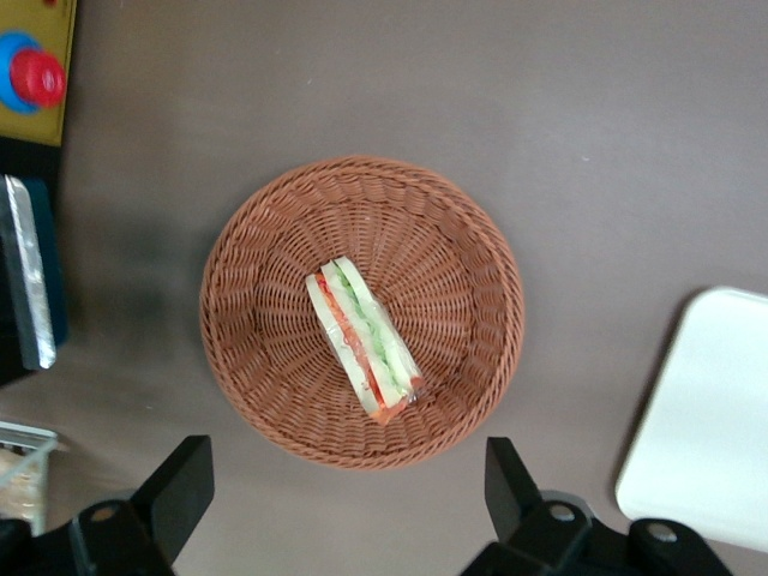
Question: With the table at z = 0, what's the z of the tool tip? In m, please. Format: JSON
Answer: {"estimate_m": 0.310}

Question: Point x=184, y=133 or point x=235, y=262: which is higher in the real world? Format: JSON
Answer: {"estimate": "point x=235, y=262"}

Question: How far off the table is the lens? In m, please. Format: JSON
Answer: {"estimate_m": 0.458}

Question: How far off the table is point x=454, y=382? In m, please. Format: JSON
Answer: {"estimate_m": 0.020}

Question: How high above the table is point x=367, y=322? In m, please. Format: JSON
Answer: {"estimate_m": 0.082}

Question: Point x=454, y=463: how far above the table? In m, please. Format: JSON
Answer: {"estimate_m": 0.000}

